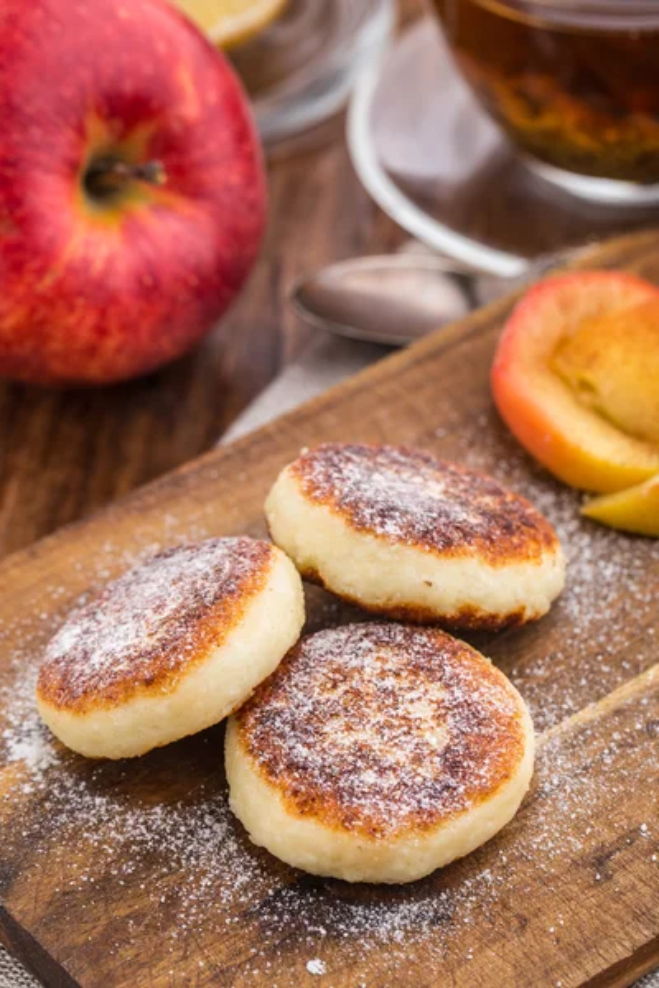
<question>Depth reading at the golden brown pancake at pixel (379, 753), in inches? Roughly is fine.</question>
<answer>16 inches</answer>
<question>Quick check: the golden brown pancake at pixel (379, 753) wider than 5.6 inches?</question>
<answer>no</answer>
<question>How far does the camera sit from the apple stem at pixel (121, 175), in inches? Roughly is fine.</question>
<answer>21 inches</answer>
